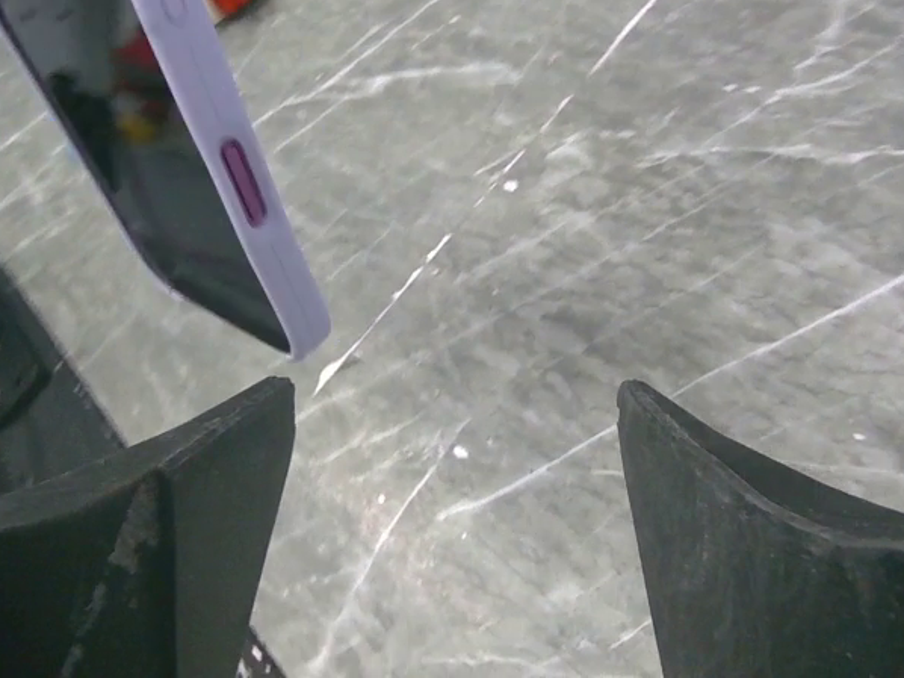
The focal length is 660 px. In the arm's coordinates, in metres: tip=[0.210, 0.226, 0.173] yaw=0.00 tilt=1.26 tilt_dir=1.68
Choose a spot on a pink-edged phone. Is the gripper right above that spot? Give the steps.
Pink-edged phone: pixel (100, 12)
Spot straight below the gripper: (583, 478)
Gap right in the picture: about -0.044 m
Gap up in the picture: about 0.059 m
Picture right, in the arm's axes = (cos(yaw), sin(yaw)) = (cos(0.00), sin(0.00)) = (1.000, 0.000)
Picture up, in the arm's axes = (-sin(yaw), cos(yaw)) = (0.000, 1.000)
Move = gap right * picture right + gap up * picture up = -0.044 * (1.000, 0.000) + 0.059 * (0.000, 1.000) = (-0.044, 0.059) m
Target = tip + move = (0.210, 0.226) + (-0.044, 0.059) = (0.166, 0.285) m
Distance to move = sqrt((-0.044)^2 + 0.059^2) = 0.074 m
Lined up (within 0.02 m)? 0.074 >= 0.02, so no
